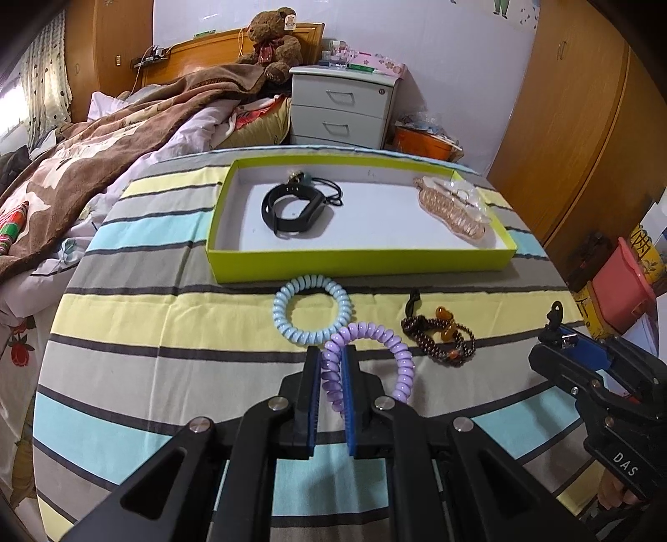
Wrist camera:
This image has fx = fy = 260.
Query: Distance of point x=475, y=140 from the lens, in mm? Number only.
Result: 1065
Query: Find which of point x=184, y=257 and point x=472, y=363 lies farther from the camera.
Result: point x=184, y=257
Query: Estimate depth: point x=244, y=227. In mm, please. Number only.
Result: 219
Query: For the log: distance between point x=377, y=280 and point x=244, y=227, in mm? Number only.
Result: 127
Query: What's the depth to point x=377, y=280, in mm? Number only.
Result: 200
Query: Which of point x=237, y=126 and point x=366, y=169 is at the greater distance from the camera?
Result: point x=237, y=126
